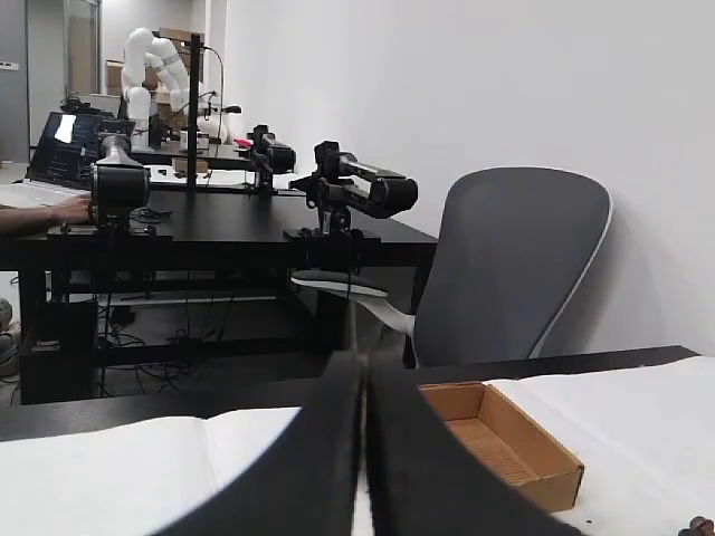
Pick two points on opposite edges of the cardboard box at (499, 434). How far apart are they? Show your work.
Physical size ≈ 16.5 cm
Edges: (443, 385), (574, 499)
Size in the image = sqrt((574 - 443)^2 + (499 - 385)^2) = 174 px
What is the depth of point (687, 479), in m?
0.54
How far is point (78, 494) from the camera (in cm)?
43.6
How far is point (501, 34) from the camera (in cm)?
132.8
